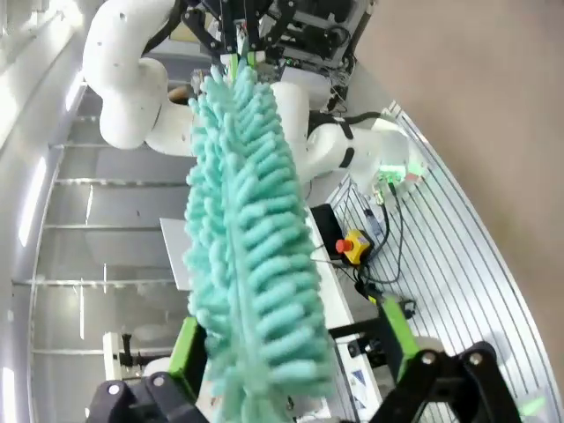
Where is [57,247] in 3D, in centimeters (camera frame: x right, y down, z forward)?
(-217.1, 28.5, 251.9)

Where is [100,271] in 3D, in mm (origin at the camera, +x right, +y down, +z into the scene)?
(-1711, 509, 2612)

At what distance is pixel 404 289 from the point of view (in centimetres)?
79.6

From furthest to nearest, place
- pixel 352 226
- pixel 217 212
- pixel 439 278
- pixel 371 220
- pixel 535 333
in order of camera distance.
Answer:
pixel 352 226, pixel 371 220, pixel 439 278, pixel 535 333, pixel 217 212

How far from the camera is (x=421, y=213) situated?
747 mm

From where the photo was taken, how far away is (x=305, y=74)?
2088 mm

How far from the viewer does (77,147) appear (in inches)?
127.83

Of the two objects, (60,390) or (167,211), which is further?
(167,211)

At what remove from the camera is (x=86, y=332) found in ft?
7.104

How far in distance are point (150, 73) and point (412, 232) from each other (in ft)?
2.322

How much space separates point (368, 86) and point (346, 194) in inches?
49.86

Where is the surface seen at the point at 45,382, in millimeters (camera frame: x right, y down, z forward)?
(-1835, 1280, 1711)

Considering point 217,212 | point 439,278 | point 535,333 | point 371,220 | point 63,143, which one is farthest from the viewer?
point 63,143

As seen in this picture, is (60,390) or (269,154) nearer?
(269,154)

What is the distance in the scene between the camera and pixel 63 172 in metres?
2.980

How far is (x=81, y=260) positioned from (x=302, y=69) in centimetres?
257.6

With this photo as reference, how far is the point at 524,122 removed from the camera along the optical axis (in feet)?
1.211

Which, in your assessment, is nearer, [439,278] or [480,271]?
[480,271]

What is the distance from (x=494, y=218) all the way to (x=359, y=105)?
1.791 metres

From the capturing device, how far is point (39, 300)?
84.12 inches

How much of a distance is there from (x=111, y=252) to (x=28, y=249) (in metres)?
0.875

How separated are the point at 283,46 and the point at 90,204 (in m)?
2.506

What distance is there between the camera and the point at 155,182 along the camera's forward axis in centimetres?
347.2
